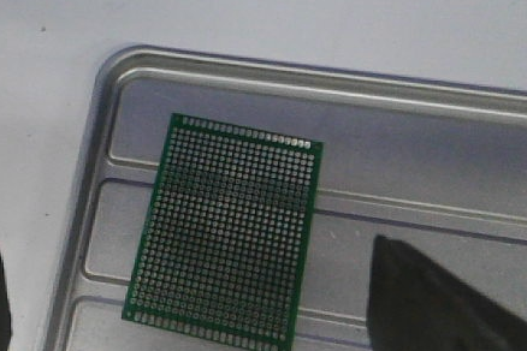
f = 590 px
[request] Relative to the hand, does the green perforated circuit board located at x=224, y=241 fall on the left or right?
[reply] Right
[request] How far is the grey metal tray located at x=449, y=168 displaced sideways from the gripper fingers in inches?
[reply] Right by 3.9 inches
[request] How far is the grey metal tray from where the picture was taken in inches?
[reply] 8.9 inches
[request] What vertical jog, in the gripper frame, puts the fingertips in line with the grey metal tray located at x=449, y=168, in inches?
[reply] Down by 0.9 inches
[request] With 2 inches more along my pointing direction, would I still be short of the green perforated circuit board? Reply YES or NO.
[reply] YES
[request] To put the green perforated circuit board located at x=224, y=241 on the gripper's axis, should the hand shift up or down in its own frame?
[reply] Down
